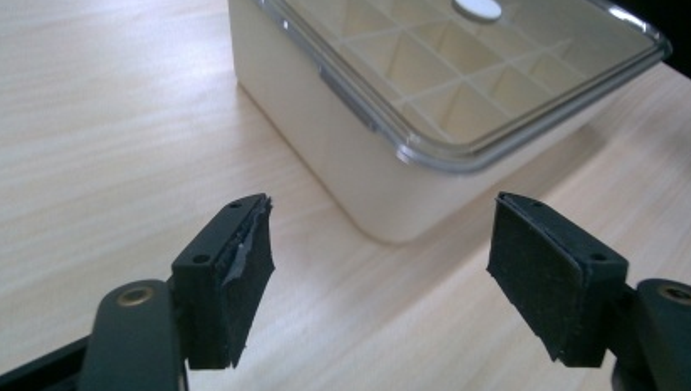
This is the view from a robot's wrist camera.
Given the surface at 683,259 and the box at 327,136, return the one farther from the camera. The surface at 683,259.
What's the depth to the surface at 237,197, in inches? 8.3 in.
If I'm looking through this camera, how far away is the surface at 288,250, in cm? 19.8 cm.
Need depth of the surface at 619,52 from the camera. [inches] 10.9 in.
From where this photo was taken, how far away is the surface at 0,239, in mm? 170 mm.
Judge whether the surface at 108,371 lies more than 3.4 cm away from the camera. Yes.
